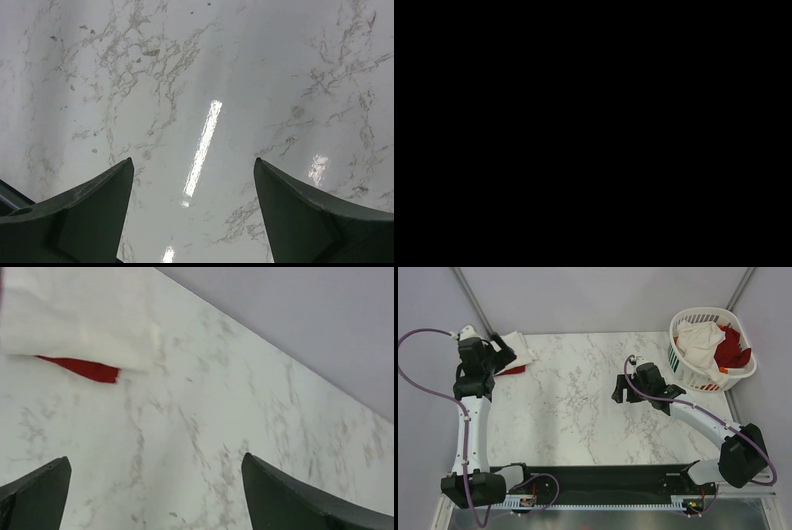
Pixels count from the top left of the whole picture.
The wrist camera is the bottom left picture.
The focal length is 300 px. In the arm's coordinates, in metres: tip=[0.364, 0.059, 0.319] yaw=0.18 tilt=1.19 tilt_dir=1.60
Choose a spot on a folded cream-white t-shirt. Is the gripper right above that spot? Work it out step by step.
Folded cream-white t-shirt: at (70, 303)
Going straight down, the gripper lands at: (81, 497)
Error right in the picture ≈ -0.041 m
Error up in the picture ≈ 0.257 m
Picture right, in the arm's axes = (cos(yaw), sin(yaw)) = (cos(0.18), sin(0.18)) = (0.984, 0.179)
Picture up, in the arm's axes = (-sin(yaw), cos(yaw)) = (-0.179, 0.984)
Move = error right × picture right + error up × picture up = -0.041 × (0.984, 0.179) + 0.257 × (-0.179, 0.984) = (-0.086, 0.246) m
New position = tip + move = (0.364, 0.059) + (-0.086, 0.246) = (0.278, 0.305) m
Length of the move = √((-0.086)² + 0.246²) = 0.261 m
Lined up (within 0.02 m)? 0.261 ≥ 0.02, so no
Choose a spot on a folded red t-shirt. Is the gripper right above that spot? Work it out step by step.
Folded red t-shirt: at (82, 368)
Going straight down, the gripper lands at: (81, 497)
Error right in the picture ≈ -0.013 m
Error up in the picture ≈ 0.184 m
Picture right, in the arm's axes = (cos(yaw), sin(yaw)) = (cos(0.18), sin(0.18)) = (0.984, 0.179)
Picture up, in the arm's axes = (-sin(yaw), cos(yaw)) = (-0.179, 0.984)
Move = error right × picture right + error up × picture up = -0.013 × (0.984, 0.179) + 0.184 × (-0.179, 0.984) = (-0.046, 0.179) m
New position = tip + move = (0.364, 0.059) + (-0.046, 0.179) = (0.318, 0.238) m
Length of the move = √((-0.046)² + 0.179²) = 0.185 m
Lined up (within 0.02 m)? 0.185 ≥ 0.02, so no
